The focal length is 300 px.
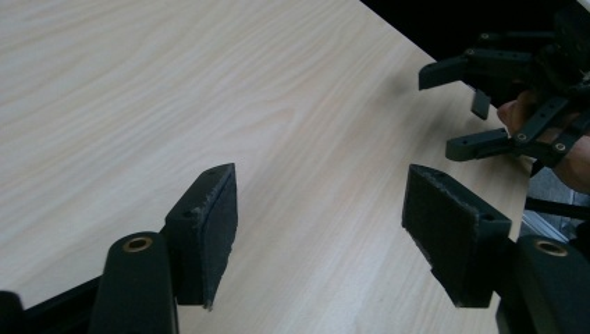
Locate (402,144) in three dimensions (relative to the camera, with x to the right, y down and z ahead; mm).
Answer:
(104, -22, 290)

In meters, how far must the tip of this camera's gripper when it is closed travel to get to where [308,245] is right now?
0.111

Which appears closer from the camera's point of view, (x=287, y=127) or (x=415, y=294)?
(x=415, y=294)

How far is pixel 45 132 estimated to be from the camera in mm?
189

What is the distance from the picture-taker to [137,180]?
197 millimetres

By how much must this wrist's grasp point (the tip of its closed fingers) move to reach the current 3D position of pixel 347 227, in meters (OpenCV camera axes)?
(0.030, 0.038, 0.116)

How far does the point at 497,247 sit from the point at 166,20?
29.4cm

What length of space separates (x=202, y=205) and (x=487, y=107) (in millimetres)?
393

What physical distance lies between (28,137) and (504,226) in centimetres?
24.4

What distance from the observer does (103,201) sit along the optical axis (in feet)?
0.603

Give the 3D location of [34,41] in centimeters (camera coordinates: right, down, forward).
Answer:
(-18.7, -9.0, 21.5)

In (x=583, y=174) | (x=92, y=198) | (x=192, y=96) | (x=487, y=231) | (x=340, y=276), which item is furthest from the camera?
(x=583, y=174)

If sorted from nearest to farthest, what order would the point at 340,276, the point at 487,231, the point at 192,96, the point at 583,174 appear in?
the point at 487,231 → the point at 340,276 → the point at 192,96 → the point at 583,174

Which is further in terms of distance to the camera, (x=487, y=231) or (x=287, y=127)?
(x=287, y=127)

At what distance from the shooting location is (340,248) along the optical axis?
0.220 metres

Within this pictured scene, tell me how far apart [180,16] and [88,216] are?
194 mm

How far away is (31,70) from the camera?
205 millimetres

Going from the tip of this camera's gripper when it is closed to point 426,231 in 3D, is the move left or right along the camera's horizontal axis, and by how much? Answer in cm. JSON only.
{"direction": "right", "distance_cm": 2.9}

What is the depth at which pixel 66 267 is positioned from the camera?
6.42 inches

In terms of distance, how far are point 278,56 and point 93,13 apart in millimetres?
157

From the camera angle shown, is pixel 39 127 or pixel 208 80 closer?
pixel 39 127

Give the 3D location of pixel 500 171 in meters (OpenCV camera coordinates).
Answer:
(0.219, 0.005, 0.320)

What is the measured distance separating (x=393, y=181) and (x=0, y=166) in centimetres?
27.2

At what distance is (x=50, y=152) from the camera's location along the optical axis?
0.609 feet

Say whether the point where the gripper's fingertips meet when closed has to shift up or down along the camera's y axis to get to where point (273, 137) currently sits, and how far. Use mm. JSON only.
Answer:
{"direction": "up", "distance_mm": 32}

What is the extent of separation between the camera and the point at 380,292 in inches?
8.41

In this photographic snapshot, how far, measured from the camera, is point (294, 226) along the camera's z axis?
0.217 m
